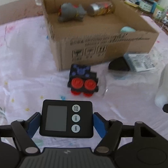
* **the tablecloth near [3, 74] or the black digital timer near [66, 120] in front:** black digital timer
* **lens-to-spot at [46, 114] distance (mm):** 143
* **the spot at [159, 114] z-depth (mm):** 209
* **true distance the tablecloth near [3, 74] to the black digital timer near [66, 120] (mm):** 171
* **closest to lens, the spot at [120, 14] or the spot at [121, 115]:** spot at [121, 115]
